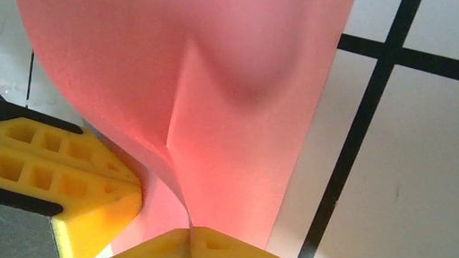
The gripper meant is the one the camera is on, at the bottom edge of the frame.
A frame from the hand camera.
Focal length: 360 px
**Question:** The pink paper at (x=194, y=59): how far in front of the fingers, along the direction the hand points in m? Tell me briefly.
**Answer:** Approx. 0.053 m.

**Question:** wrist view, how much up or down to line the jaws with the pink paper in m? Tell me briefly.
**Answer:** Around 0.034 m up, I think.

